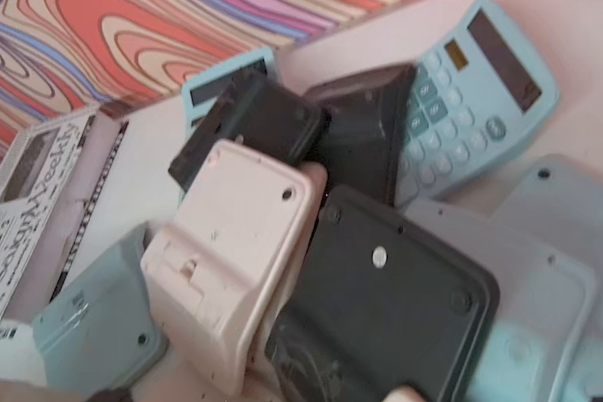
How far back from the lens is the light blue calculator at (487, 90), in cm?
33.9 centimeters
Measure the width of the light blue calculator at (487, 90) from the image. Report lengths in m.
0.132 meters
